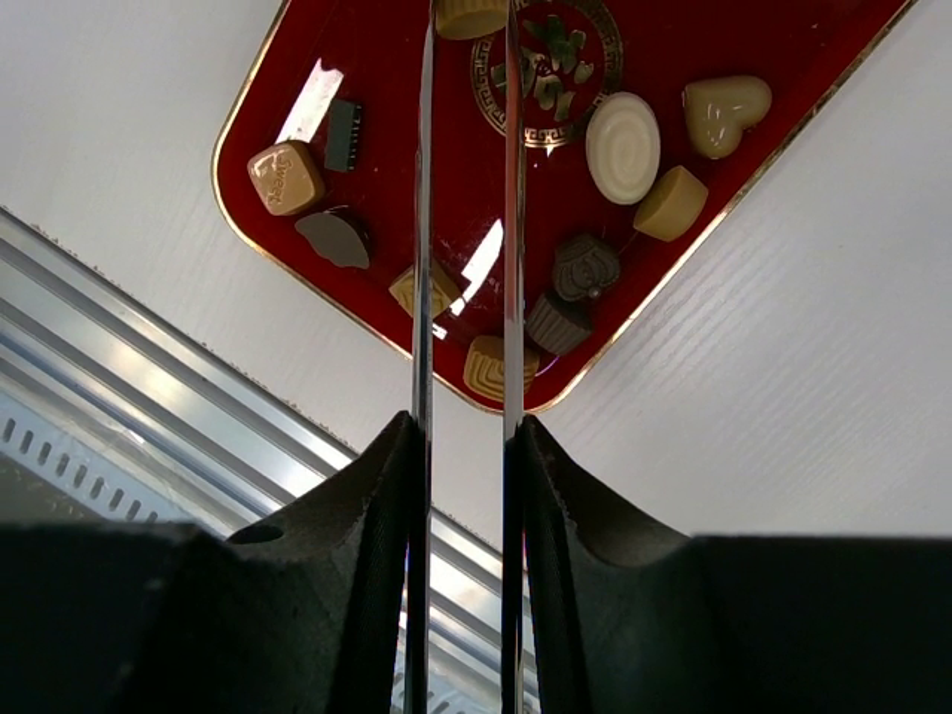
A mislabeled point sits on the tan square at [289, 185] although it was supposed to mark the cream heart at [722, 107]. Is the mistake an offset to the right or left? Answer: left
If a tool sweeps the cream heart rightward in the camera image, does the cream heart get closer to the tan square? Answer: no
